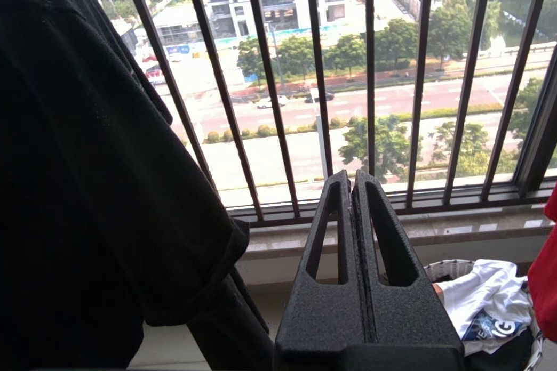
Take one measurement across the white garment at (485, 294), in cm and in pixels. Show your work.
True span ≈ 20.9 cm
Opposite edges: (473, 266), (506, 341)
Apparent span = √((506 − 473)² + (341 − 266)²) = 82 px
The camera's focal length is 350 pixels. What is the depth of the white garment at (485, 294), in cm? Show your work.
Distance from the camera = focal length × true span ÷ apparent span = 350 × 20.9 ÷ 82 = 89.2 cm
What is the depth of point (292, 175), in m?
1.14
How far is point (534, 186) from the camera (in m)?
1.17
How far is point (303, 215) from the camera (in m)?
1.23
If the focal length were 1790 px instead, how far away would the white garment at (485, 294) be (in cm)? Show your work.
Distance from the camera = focal length × true span ÷ apparent span = 1790 × 20.9 ÷ 82 = 456.2 cm
